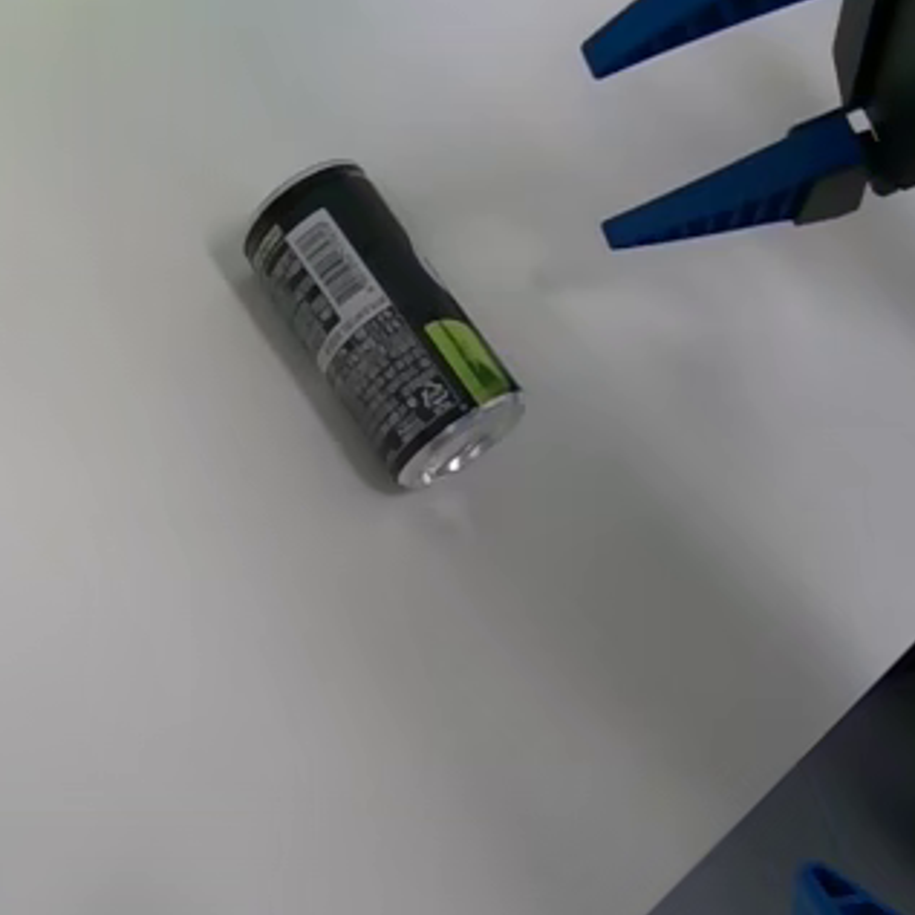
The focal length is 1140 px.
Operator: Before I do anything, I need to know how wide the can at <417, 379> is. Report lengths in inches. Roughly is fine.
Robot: Roughly 2 in.
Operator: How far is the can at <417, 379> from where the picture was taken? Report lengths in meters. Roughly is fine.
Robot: Maybe 0.37 m.
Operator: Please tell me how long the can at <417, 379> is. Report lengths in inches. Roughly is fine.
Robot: Roughly 4 in.
